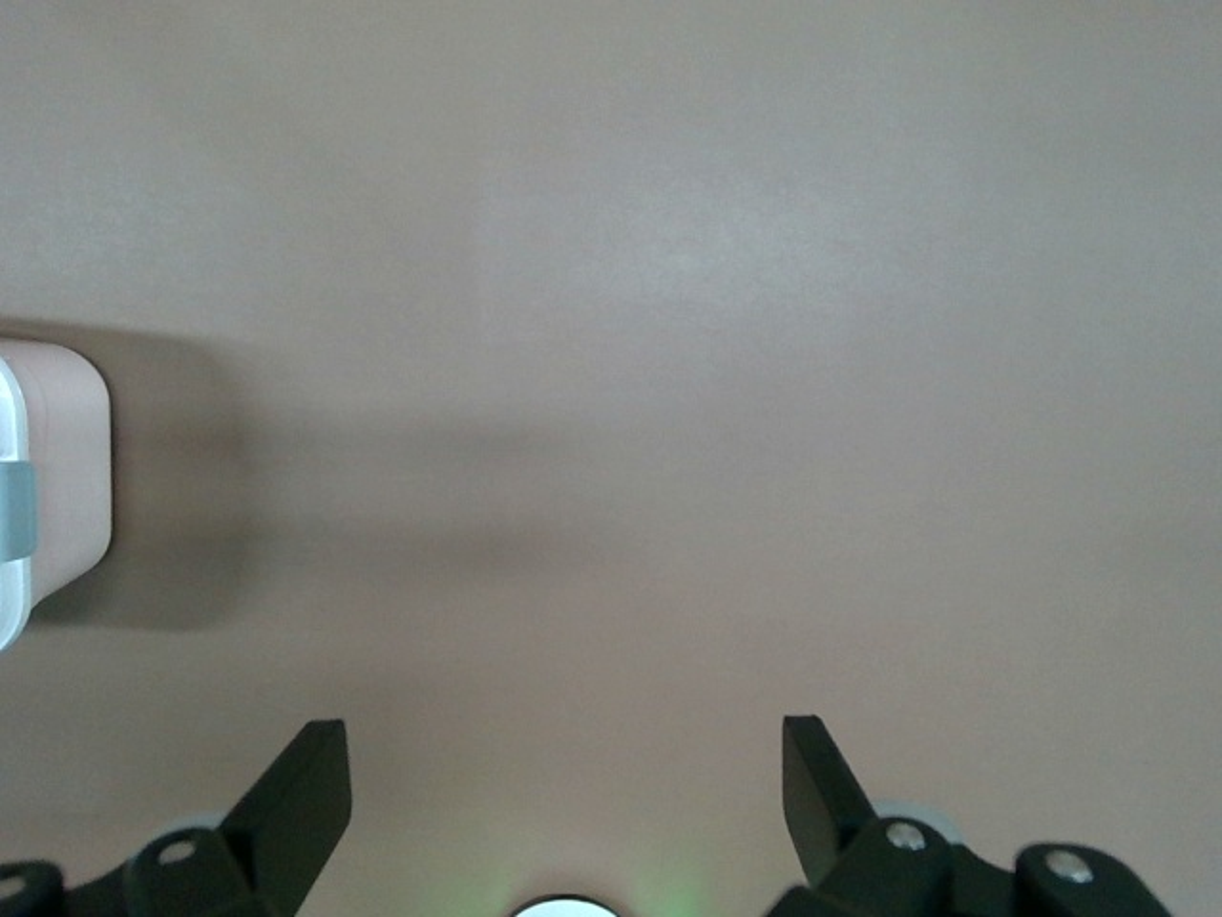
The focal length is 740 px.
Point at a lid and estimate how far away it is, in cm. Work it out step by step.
Location: (20, 497)
Opposite edges: (19, 386), (19, 635)
Size in the image = 635 - 386 = 249 px
Real size: about 16.8 cm
Depth = focal length * real size / size in the image = 740 * 16.8 / 249 = 49.9 cm
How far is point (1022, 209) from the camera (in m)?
0.596
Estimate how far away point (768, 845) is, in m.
0.691
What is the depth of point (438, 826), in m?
0.682
